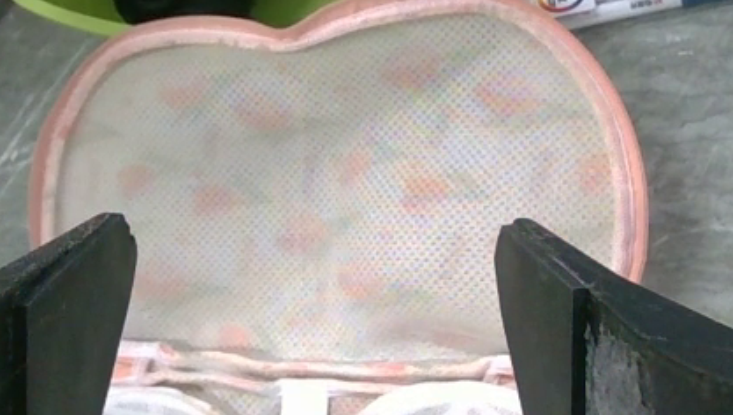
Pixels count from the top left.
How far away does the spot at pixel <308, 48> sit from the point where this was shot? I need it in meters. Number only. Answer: 0.349
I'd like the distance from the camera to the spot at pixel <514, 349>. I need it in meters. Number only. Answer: 0.138
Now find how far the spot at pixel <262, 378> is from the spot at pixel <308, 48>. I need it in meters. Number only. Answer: 0.161
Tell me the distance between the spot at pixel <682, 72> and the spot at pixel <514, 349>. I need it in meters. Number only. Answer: 0.285
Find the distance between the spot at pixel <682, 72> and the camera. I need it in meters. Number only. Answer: 0.375
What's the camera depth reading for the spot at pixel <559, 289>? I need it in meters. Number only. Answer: 0.108
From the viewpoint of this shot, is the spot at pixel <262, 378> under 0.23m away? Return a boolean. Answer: false
